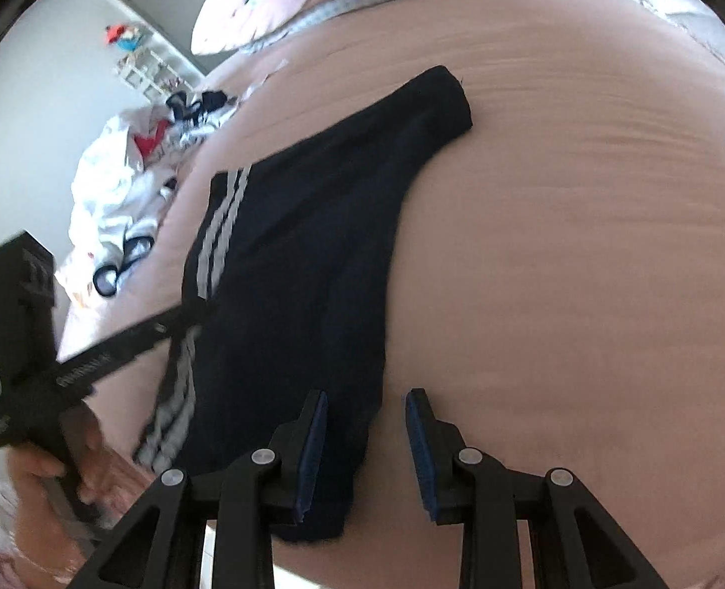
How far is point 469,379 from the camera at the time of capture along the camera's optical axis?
128mm

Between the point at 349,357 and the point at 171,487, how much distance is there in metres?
0.108

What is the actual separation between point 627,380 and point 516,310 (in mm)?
63

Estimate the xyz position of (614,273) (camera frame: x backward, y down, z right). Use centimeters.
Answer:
(-11.1, -1.3, 11.9)

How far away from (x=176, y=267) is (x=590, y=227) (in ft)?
1.174

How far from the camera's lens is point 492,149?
173 mm

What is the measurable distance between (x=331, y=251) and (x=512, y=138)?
14.2 cm

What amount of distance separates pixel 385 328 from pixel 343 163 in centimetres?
13.3

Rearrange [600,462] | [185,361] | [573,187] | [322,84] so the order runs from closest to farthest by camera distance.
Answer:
[600,462] → [573,187] → [185,361] → [322,84]

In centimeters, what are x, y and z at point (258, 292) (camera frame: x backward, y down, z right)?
(-19.1, -0.2, -6.7)

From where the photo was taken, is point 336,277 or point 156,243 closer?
point 336,277

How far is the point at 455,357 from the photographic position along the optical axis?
135 millimetres

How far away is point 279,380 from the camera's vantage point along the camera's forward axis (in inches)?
6.42

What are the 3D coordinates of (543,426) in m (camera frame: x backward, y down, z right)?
(-0.104, 0.053, 0.075)

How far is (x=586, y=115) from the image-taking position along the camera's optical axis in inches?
5.87

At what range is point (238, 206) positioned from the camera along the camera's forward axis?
0.254 meters

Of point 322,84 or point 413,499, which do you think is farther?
point 322,84

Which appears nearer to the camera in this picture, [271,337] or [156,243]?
[271,337]

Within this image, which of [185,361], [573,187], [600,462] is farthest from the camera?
[185,361]

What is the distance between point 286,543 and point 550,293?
0.628ft

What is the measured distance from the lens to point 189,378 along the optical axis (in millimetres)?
193

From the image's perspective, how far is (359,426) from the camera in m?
0.139

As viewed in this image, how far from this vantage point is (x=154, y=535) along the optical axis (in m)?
0.046
